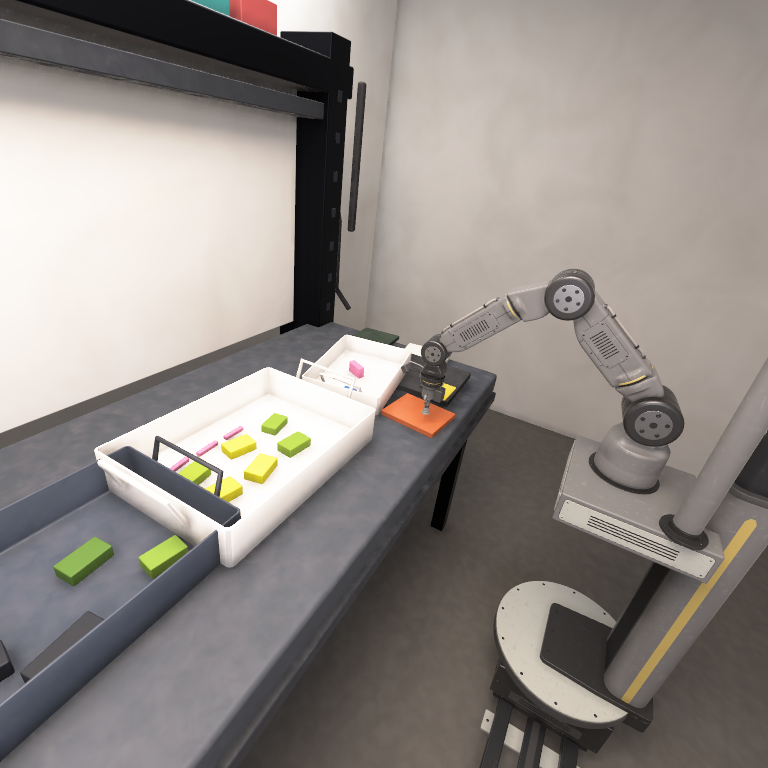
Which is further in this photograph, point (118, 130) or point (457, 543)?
point (457, 543)

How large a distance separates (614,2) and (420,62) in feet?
3.254

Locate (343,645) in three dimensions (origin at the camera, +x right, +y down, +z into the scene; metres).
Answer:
(-0.141, 0.912, 1.507)

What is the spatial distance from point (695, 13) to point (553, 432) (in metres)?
2.215

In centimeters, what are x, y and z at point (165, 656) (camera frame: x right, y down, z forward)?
(-32.9, 41.0, 65.0)

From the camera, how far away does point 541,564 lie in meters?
1.918

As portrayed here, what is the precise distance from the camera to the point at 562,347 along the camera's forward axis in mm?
2695

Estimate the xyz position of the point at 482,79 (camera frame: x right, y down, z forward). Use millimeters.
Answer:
(542, -1676, 2377)

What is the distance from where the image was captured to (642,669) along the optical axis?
1130mm

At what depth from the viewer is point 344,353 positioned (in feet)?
5.236

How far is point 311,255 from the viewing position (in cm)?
176.6

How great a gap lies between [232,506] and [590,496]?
76.4cm

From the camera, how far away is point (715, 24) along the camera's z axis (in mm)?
1883

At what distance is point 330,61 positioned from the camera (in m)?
1.442

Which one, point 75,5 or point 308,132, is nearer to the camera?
point 75,5

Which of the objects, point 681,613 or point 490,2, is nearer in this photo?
point 681,613

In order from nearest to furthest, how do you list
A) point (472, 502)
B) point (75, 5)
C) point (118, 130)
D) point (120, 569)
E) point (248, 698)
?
point (248, 698) → point (120, 569) → point (75, 5) → point (118, 130) → point (472, 502)

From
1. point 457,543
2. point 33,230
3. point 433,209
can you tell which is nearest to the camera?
point 33,230

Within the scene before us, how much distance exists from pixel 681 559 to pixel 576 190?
82.06 inches

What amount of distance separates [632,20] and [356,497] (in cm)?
251.0

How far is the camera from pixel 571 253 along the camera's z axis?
2479 mm

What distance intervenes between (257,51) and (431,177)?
5.535ft

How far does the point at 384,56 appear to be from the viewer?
244.9cm
